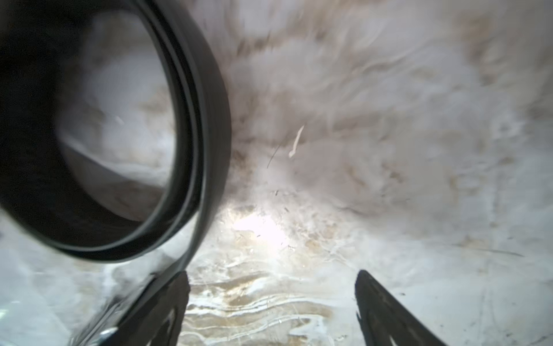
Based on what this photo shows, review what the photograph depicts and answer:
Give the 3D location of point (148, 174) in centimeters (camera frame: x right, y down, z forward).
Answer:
(-8.2, 0.1, 12.9)

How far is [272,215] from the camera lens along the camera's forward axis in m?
0.13

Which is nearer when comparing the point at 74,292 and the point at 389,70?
the point at 389,70

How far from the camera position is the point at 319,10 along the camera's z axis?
0.09 m

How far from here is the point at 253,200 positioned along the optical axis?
126 millimetres

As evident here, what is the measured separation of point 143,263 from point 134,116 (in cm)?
10.4

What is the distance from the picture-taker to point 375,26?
0.09m

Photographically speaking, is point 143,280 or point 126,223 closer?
point 126,223

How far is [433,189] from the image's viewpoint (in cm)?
11.1

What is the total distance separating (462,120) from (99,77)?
0.20 m

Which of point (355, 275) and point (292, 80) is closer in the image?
point (292, 80)

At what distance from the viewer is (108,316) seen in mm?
162

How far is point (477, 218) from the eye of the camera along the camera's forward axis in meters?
0.11

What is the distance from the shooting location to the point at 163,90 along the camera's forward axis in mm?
113

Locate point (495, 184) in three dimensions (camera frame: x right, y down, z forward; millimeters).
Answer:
(124, 7, 107)

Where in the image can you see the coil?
[209, 105]

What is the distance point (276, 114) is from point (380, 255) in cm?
10.7

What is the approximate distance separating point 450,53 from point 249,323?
206 mm
